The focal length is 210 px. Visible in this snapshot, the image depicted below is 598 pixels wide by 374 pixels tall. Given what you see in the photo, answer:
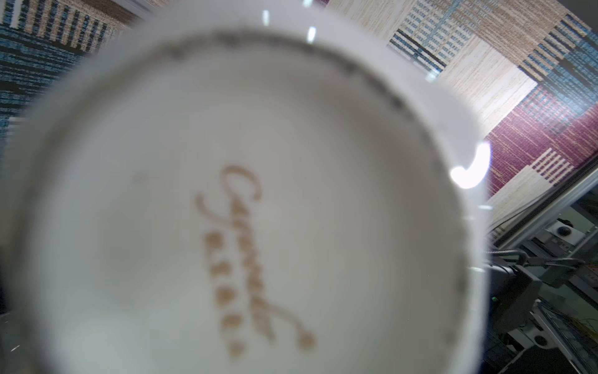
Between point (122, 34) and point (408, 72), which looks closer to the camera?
point (122, 34)

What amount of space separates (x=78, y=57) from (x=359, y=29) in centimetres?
65.3

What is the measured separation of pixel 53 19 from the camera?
345mm

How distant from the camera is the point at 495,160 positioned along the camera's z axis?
0.586m

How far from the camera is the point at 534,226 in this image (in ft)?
1.897

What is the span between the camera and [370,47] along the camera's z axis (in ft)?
1.845

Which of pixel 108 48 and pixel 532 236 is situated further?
pixel 532 236

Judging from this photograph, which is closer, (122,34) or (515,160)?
(122,34)

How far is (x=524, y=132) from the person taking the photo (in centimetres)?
55.8

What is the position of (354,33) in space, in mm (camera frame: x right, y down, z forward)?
(185, -373, 567)

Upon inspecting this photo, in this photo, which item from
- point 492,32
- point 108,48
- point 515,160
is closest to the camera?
point 108,48

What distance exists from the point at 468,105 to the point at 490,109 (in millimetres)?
55

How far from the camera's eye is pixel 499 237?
61.8cm

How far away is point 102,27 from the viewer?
0.407 meters

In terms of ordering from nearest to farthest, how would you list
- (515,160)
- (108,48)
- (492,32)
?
(108,48)
(492,32)
(515,160)

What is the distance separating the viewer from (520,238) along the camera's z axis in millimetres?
589

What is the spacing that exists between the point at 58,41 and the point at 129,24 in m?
0.130

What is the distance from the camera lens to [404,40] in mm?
572

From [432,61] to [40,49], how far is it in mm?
846

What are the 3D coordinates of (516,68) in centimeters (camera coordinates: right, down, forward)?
(58.4, -26.5, 53.1)

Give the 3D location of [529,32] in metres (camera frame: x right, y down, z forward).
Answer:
(0.592, -0.335, 0.511)

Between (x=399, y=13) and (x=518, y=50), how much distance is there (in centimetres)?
30.4
